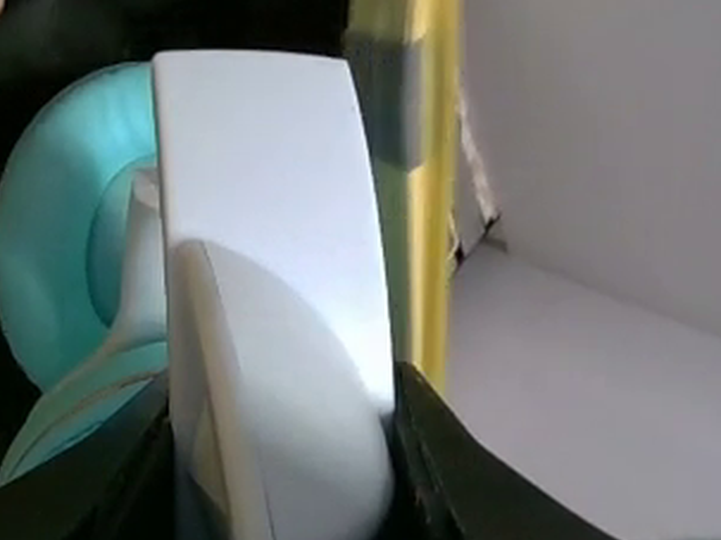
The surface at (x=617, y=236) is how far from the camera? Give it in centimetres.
47.8cm
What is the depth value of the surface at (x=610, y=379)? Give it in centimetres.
48.6cm
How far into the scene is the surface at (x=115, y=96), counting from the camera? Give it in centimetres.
21.8cm
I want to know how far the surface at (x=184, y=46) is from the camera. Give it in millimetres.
252mm
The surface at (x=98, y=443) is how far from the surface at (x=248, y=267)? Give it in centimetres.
3.0cm
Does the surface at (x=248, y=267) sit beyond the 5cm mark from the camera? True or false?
true
